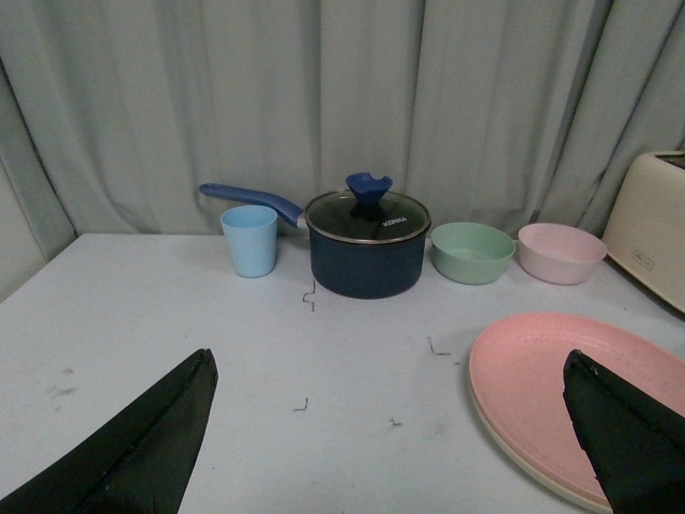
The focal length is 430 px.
From where the picture was taken, the spot at pixel (653,29) is about 517mm away.
Out of the spot at pixel (503,192) and the spot at pixel (655,211), the one further from the camera is the spot at pixel (503,192).
The distance between the lens and the spot at pixel (195,40) is 526mm.
The distance between the lens and the spot at pixel (294,280) is 605mm.
The camera's distance to the spot at pixel (683,386) comes out to 411mm.
The spot at pixel (496,189) sits 644mm from the camera.
The spot at pixel (503,192) and the spot at pixel (655,211) are 195mm apart.
